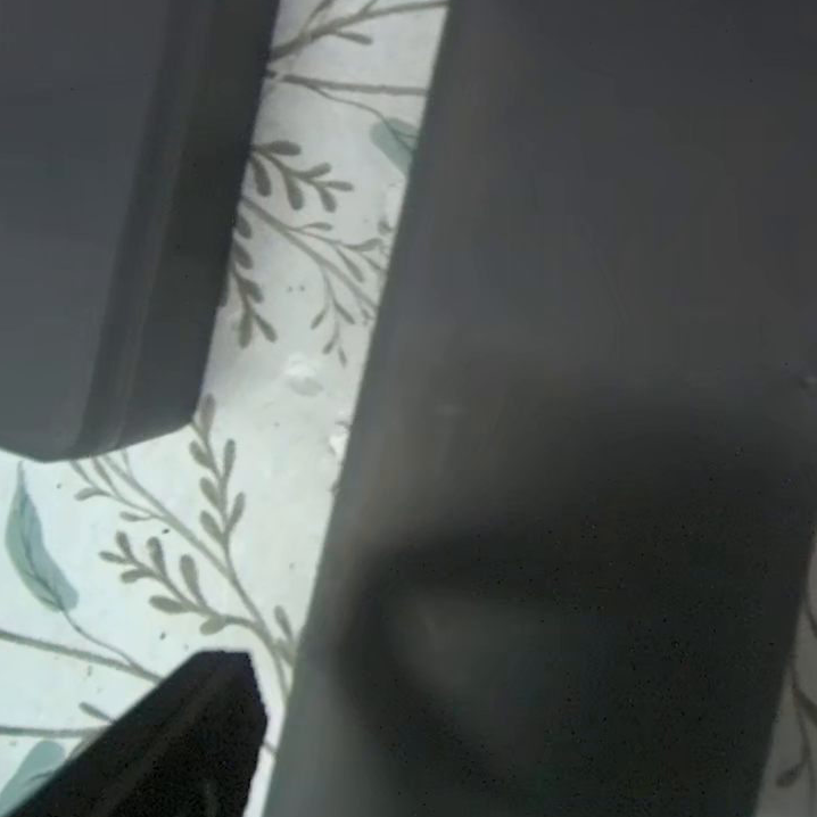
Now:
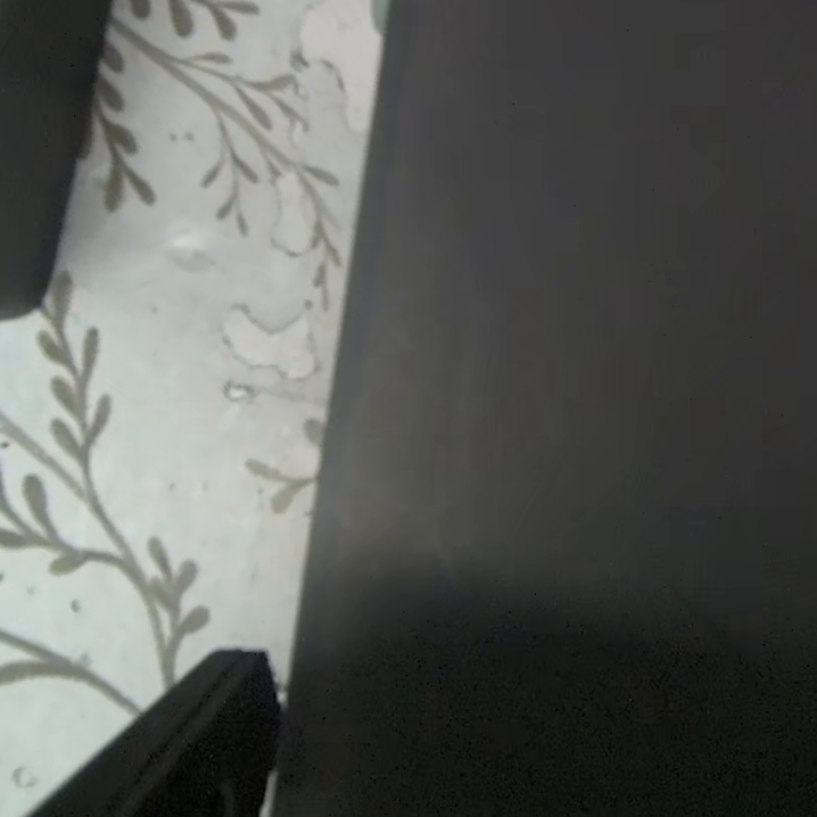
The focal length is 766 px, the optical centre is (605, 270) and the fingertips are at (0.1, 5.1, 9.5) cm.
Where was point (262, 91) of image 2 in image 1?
[356, 251]
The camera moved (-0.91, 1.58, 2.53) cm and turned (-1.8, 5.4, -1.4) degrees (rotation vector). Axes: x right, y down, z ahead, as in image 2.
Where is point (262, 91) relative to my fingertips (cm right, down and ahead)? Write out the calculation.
Same point in image 1: (356, 251)
Lens distortion: small
Corrected for the turn = (356, 251) rotated by (1.8, -5.4, 1.4) degrees = (274, 219)
Shift in y = 219 - 91 = 128 px
Pixels from centre = 219 - 270 = -51 px
Depth = (focal length * move down - pixels from centre * move ahead) / shift = (766 * 1.58 - (-51) * 2.53) / 128 = (1210.28 - (-129.03)) / 128 = 1339.31 / 128 = 10.5 cm
Right of the camera ~ -4.7 cm
Down from the camera ~ -2.3 cm
From the fingertips = (right, down, depth) - fingertips = (-4.7, -2.3, 10.5) - (0.1, 5.1, 9.5) = (-4.8, -7.4, 1.0) cm
Between the fingers? no
